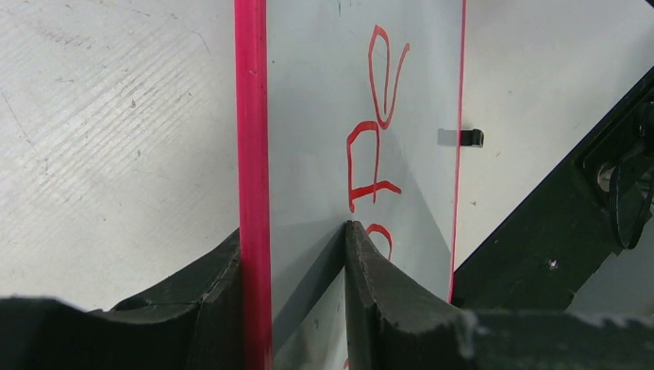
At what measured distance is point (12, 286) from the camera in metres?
0.268

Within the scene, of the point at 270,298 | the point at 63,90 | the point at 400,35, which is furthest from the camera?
the point at 63,90

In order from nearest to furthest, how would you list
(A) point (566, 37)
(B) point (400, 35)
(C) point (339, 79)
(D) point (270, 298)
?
(D) point (270, 298)
(C) point (339, 79)
(B) point (400, 35)
(A) point (566, 37)

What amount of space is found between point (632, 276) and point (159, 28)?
21.31 inches

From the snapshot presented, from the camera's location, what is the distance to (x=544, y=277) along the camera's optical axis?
1.382ft

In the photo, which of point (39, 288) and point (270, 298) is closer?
point (270, 298)

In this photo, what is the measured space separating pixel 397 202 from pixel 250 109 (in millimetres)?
119

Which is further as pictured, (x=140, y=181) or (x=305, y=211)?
(x=140, y=181)

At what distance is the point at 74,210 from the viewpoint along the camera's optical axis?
27.3 cm

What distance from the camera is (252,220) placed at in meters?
0.103

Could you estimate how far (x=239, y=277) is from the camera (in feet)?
0.313

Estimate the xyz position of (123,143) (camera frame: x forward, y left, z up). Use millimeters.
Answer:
(276, 140, 28)

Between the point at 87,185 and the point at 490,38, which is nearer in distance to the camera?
the point at 87,185

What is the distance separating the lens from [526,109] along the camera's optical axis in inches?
15.04

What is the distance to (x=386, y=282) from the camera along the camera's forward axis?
8.9 centimetres

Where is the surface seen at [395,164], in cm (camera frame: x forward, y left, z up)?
(19.6, -3.3, 1.0)

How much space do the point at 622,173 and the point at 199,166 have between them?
419 mm

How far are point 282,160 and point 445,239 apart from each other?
23.6cm

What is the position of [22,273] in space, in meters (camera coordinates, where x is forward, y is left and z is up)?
(0.269, 0.207, -0.060)

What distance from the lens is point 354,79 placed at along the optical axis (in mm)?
147

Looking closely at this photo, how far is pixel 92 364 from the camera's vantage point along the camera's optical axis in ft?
0.123

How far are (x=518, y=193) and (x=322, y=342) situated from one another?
319 millimetres

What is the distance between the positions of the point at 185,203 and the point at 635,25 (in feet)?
1.510
